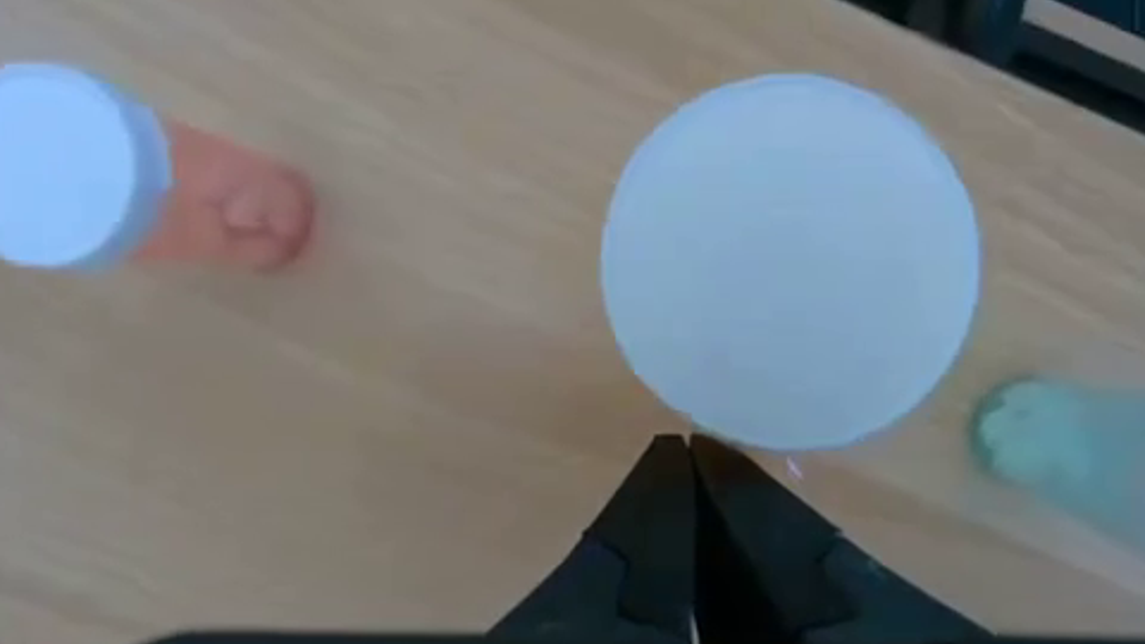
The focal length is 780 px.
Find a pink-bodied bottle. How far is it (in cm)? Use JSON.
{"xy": [87, 182], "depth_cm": 9.9}
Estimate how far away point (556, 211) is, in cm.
15.5
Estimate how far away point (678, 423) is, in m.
0.157
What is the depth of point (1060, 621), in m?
0.156
